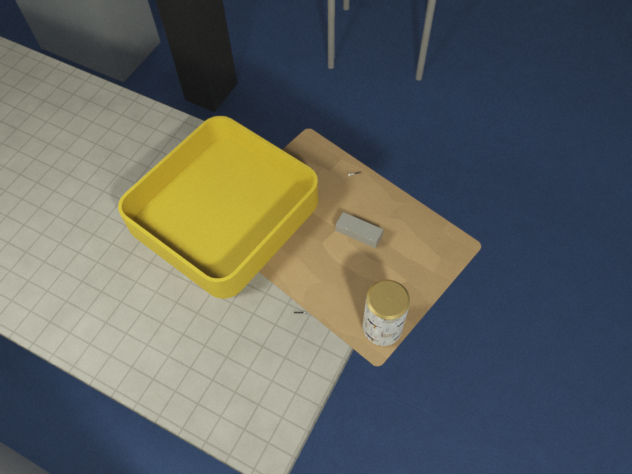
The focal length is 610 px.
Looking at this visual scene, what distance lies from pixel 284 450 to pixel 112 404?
3.828 ft

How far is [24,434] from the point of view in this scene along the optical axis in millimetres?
1868

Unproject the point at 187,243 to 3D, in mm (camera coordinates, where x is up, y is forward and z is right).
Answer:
(-12, 1105, -234)

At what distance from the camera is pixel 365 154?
2.38 meters

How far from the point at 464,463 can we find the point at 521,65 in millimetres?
1687

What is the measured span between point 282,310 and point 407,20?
6.913 feet

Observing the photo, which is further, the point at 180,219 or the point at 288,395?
the point at 180,219

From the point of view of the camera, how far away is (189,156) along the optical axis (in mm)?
1181

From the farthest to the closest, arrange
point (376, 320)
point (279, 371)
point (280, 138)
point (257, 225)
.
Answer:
1. point (280, 138)
2. point (257, 225)
3. point (279, 371)
4. point (376, 320)

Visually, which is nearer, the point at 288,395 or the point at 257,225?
the point at 288,395

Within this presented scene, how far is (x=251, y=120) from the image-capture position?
97.75 inches

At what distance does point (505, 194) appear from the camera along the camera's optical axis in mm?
2277

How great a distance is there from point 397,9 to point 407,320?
2154 millimetres

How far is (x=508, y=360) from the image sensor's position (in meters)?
1.96

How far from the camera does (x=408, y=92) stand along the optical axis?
2.54 metres

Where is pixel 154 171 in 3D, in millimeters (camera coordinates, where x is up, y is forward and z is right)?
(121, 1112, -297)

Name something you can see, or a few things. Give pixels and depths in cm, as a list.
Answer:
- bin (220,205): 114.6 cm

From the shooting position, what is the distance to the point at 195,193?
45.70 inches
